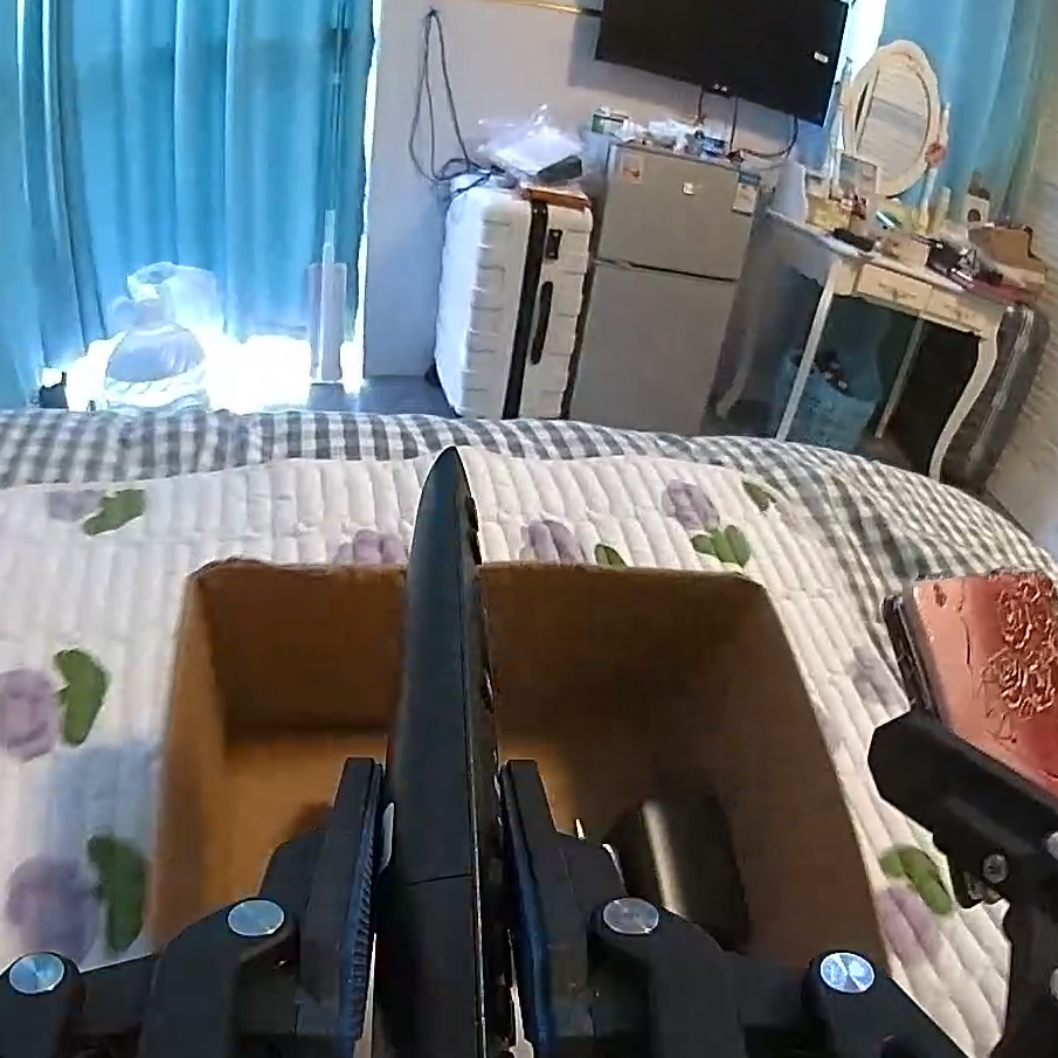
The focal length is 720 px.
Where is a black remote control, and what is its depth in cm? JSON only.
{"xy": [441, 735], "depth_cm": 11.2}
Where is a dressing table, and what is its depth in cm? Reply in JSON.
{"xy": [897, 279], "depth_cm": 146.9}
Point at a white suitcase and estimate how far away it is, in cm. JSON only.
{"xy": [511, 303], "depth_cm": 156.8}
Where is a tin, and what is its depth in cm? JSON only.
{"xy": [1014, 689], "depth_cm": 10.9}
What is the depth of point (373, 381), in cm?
210.3
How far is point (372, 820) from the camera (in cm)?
10.3
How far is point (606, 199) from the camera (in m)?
1.434
